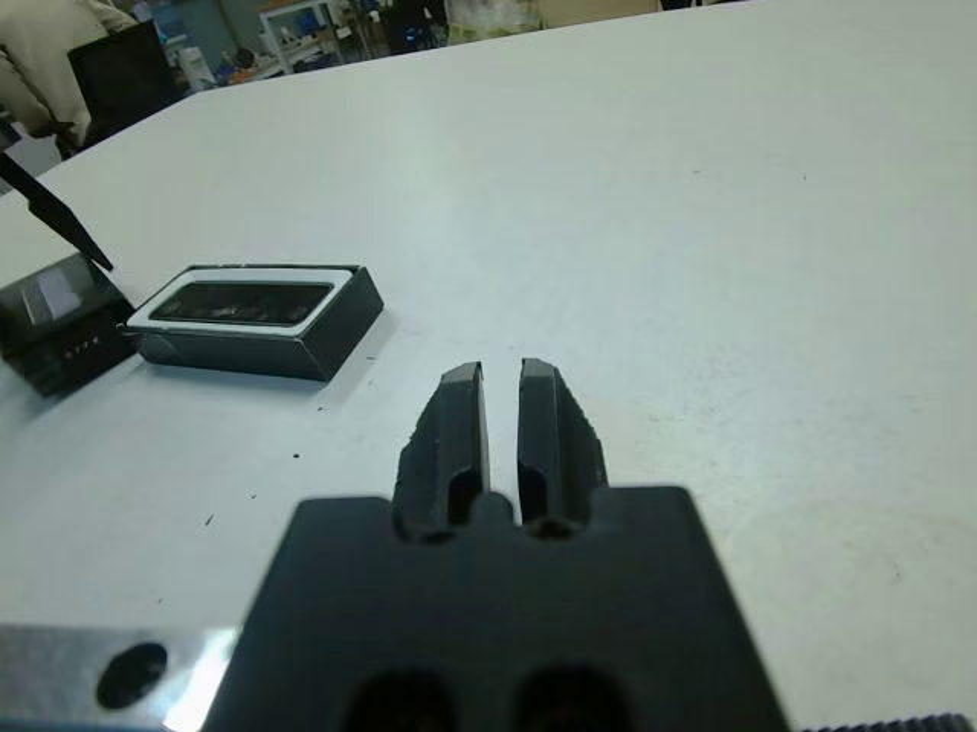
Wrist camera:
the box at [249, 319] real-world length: 10.8 centimetres
